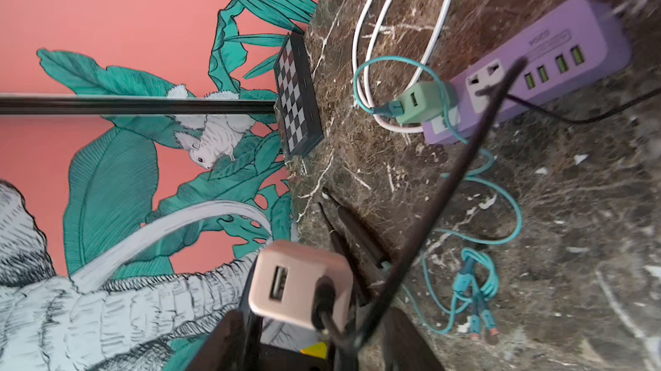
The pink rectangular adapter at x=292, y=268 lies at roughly 12cm from the camera.
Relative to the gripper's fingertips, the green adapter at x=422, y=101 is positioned 10cm right, 1cm up and 20cm forward.
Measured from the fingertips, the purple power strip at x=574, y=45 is 24cm away.
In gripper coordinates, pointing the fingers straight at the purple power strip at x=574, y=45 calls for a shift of 18cm right and 6cm up.
